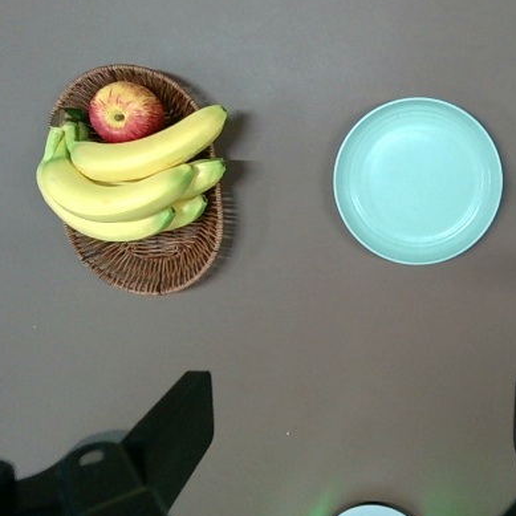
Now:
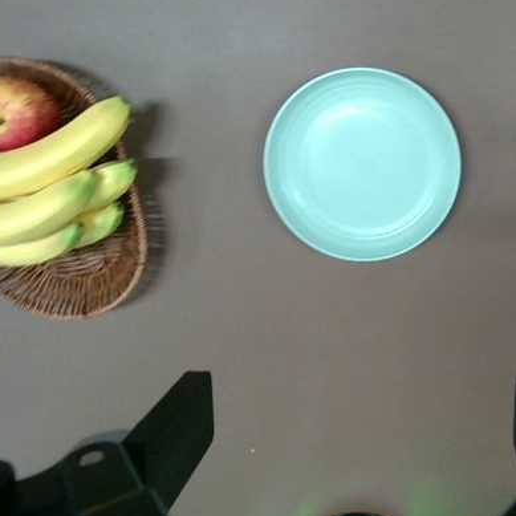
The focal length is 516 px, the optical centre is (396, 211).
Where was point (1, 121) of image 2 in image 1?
[122, 117]
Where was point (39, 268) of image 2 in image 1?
[121, 248]
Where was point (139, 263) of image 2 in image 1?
[214, 250]
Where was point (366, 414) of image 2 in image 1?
[395, 407]
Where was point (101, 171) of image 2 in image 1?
[197, 166]
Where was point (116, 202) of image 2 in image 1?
[202, 194]
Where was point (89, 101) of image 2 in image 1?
[193, 107]
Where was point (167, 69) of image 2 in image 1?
[258, 86]
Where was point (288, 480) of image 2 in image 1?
[317, 465]
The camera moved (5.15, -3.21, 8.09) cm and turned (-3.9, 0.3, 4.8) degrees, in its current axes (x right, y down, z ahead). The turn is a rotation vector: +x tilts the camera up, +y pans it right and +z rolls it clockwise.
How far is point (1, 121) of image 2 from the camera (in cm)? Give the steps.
In image 1: (122, 117)
Lens distortion: small
Without the rotation = (122, 117) rotated by (3.9, -0.3, -4.8) degrees = (106, 104)
Parallax in x = 106 - 1 = 105 px
Pixels from centre = 106 - 396 = -290 px
Depth = (focal length * move right - pixels from centre * move ahead) / parallax = (516 * 5.15 - (-290) * 8.09) / 105 = (2657.4 - (-2346.1)) / 105 = 5003.5 / 105 = 47.7 cm
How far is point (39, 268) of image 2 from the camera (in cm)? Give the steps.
In image 1: (121, 248)
Lens distortion: too large to triangulate
Depth ~ 57.6 cm
